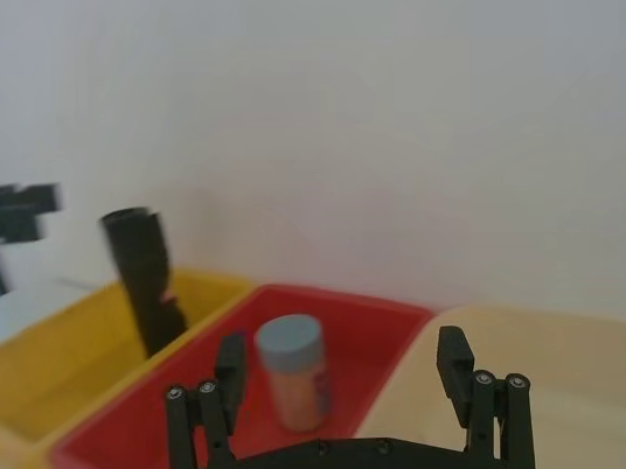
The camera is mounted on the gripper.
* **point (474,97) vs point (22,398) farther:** point (22,398)
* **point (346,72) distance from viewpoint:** 30.8cm
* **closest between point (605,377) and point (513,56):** point (513,56)
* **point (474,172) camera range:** 29.0cm
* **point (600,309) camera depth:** 28.4cm
